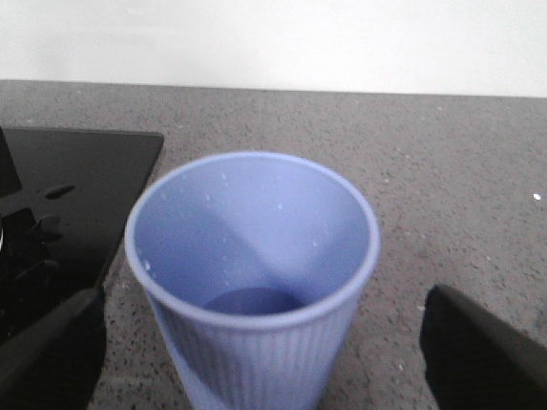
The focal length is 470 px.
> distance camera pixel 519,126
Report lengths in mm.
~436 millimetres
> distance camera the pale blue ribbed cup at 253,291
Report lengths in mm.
~218 millimetres
> distance camera pixel 459,103
Report lengths in mm.
~462 millimetres
